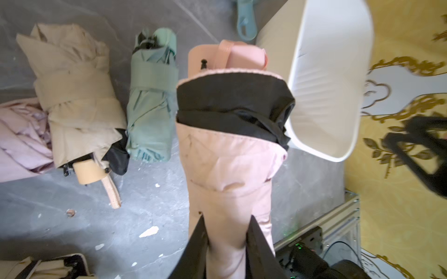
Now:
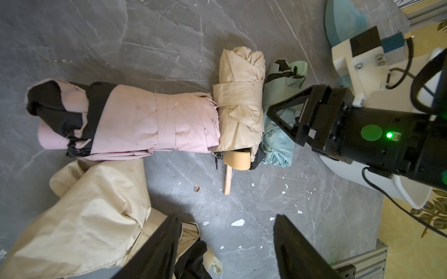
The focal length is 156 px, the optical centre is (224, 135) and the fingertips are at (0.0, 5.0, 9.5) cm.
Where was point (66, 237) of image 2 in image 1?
out of view
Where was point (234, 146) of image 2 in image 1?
[67, 157]
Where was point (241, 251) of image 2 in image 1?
[164, 259]
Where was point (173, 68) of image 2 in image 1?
out of view
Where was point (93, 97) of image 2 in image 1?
out of view
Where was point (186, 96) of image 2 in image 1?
out of view
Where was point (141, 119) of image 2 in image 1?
out of view
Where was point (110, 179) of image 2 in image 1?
out of view
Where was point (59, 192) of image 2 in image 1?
out of view
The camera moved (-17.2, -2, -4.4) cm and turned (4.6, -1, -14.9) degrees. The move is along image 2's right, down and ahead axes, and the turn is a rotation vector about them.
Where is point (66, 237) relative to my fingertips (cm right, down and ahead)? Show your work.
In image 1: out of view, so can't triangulate
Depth by eye ≈ 12.7 cm
Right of the camera ≈ -12.9 cm
Down from the camera ≈ 7.8 cm
Offset = (right, down, depth) − fingertips = (-12.9, 7.8, 12.7) − (0.0, 5.0, 9.5) = (-12.9, 2.8, 3.2) cm
Between the fingers? no
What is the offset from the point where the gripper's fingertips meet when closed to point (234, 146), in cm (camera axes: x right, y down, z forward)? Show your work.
In image 1: (67, 157)
Lens distortion: small
Corrected for the turn = (67, 157) rotated by (-4.6, 1, 14.9) degrees = (70, 129)
Parallax in x = 70 − 234 = -164 px
Pixels from centre = 70 − 224 = -154 px
Depth = (focal length × move right − pixels from centre × move ahead) / parallax = (156 × (-17.2) − (-154) × (-4.4)) / (-164) = (-2683.2 − 677.6) / (-164) = -3360.8 / (-164) = 20.5 cm
Right of the camera ≈ 1.4 cm
Down from the camera ≈ 1.3 cm
Offset = (right, down, depth) − fingertips = (1.4, 1.3, 20.5) − (0.0, 5.0, 9.5) = (1.4, -3.7, 11.0) cm
Between the fingers? no
